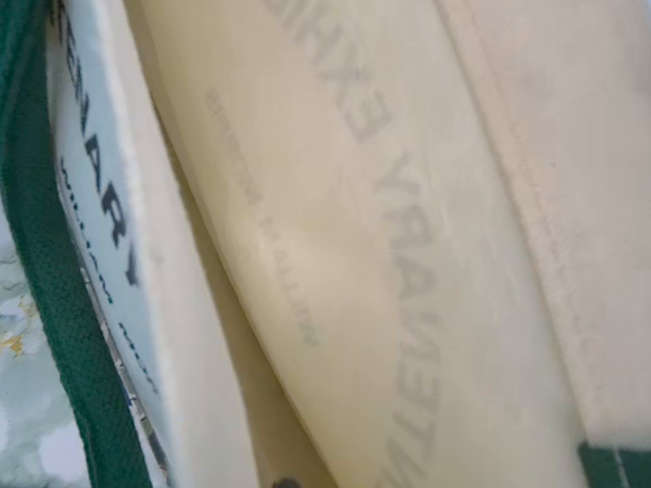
Operator: Looking at this photo, what's the depth of the surface at (349, 43)?
(A) 78 millimetres (B) 110 millimetres (C) 157 millimetres (D) 55 millimetres
Robot: B
Operator: Determine the distance from the surface at (593, 229) to the surface at (565, 35).
(A) 30 millimetres (B) 17 millimetres
Robot: A
Operator: At what distance from the camera does the surface at (565, 35) appear?
(A) 304 millimetres (B) 90 millimetres (C) 49 millimetres (D) 165 millimetres
Robot: B
Operator: In terms of depth, which comes first from the camera: the surface at (39, 401) or the surface at (568, 429)?
(A) the surface at (39, 401) (B) the surface at (568, 429)
Robot: B
Operator: If I drew a straight line from the surface at (603, 27) to the surface at (551, 342), how long would it be?
(A) 74 millimetres (B) 50 millimetres (C) 111 millimetres
Robot: B
Operator: Guess how far the surface at (593, 229) is from the lens.
(A) 94 millimetres (B) 166 millimetres (C) 53 millimetres (D) 30 millimetres
Robot: A
Operator: Estimate the distance that separates the surface at (349, 43) and the surface at (39, 401).
(A) 238 millimetres (B) 55 millimetres (C) 90 millimetres (D) 146 millimetres
Robot: A
